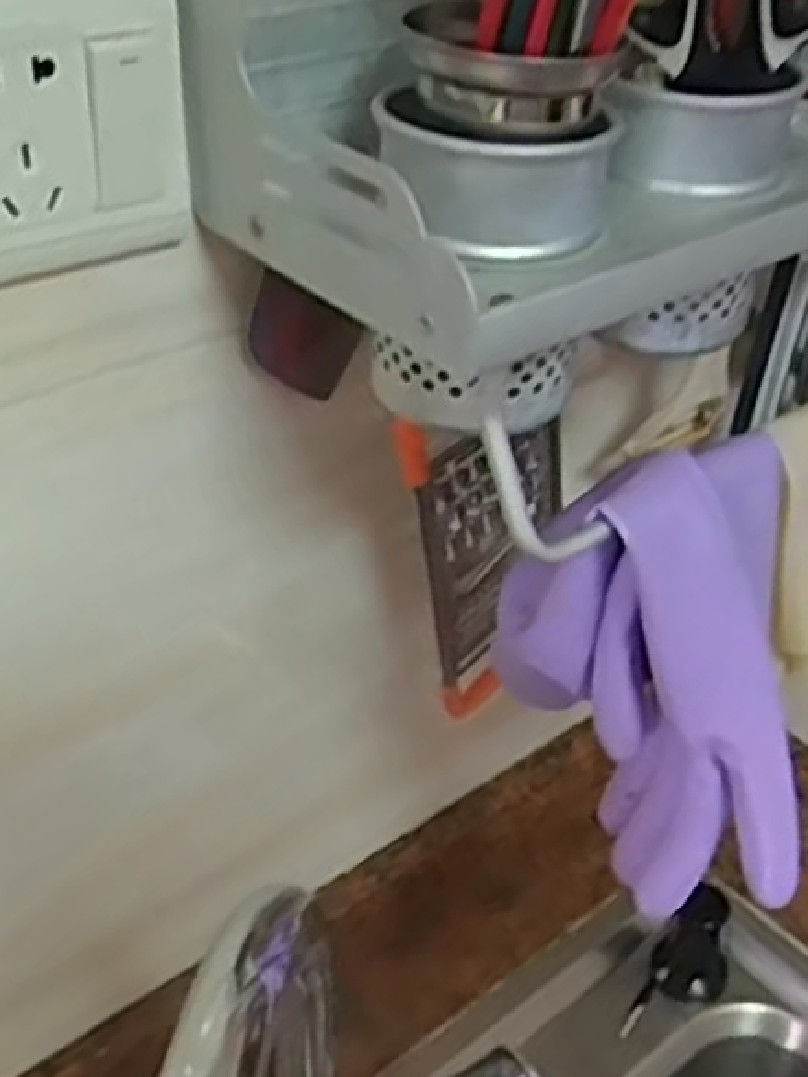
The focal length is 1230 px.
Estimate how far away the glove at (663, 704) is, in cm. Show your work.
Endpoints: (644, 457), (663, 919)
Physical size ~ 16.5 cm
Apparent size = sqrt((663 - 644)**2 + (919 - 457)**2) = 462 px
Distance from the camera = focal length * physical size / apparent size = 1230 * 16.5 / 462 = 43.9 cm
